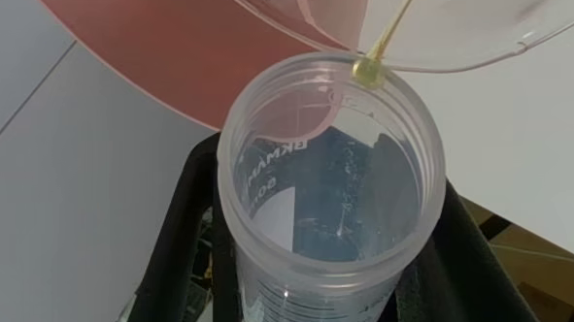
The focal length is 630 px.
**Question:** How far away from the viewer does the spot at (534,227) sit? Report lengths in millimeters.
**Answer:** 371mm

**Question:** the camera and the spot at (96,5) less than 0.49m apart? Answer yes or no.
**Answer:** yes

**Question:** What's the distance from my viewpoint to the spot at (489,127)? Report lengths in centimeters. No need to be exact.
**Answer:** 31cm

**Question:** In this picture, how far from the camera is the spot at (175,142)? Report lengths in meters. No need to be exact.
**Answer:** 0.67m

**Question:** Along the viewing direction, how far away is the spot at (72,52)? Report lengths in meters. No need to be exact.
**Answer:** 0.43m

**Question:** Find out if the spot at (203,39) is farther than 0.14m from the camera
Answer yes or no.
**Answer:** yes

